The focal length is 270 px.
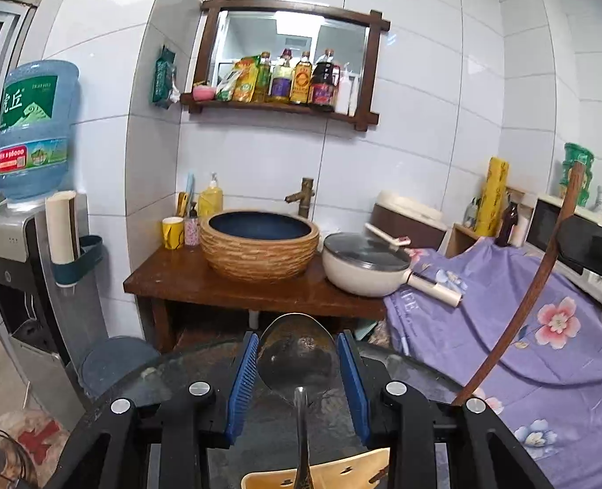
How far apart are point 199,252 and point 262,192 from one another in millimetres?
353

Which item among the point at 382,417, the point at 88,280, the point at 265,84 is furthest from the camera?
the point at 265,84

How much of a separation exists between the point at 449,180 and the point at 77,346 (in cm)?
162.7

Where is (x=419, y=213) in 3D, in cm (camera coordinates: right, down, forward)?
(43.7, -12.1, 93.5)

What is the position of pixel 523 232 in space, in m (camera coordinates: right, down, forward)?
(0.888, -0.072, 0.816)

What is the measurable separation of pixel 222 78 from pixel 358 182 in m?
0.712

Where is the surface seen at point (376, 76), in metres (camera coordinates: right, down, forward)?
(0.311, -0.709, 0.950)

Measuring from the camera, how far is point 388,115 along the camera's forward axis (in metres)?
1.010

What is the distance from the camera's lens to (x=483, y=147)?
3.479 ft

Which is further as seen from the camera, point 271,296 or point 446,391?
point 271,296

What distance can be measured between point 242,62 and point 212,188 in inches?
20.35

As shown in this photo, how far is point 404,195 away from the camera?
44.52 inches

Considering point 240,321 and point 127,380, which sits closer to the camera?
point 127,380

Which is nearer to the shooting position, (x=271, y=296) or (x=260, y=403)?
(x=260, y=403)

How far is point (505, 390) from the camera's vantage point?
1.695 ft

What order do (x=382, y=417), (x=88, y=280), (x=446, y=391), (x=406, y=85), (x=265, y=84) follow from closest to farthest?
(x=382, y=417) → (x=446, y=391) → (x=88, y=280) → (x=265, y=84) → (x=406, y=85)

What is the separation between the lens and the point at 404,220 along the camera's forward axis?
0.904 meters

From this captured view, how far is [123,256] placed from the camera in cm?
72.0

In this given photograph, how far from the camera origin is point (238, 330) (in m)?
0.983

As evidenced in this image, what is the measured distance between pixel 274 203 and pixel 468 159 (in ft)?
3.093

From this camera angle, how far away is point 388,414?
6.3cm

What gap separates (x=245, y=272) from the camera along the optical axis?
0.742 metres
